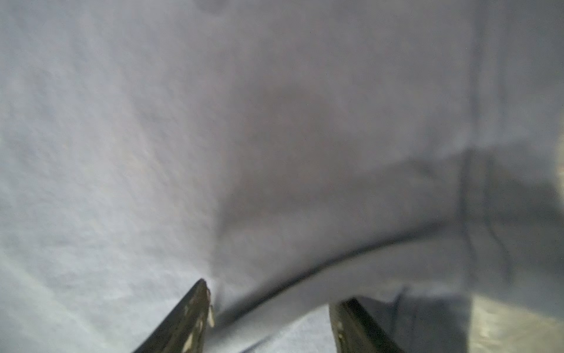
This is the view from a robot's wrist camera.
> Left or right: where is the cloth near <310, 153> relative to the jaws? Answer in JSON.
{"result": "right"}
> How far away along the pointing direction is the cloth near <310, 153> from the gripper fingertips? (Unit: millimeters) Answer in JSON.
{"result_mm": 11}
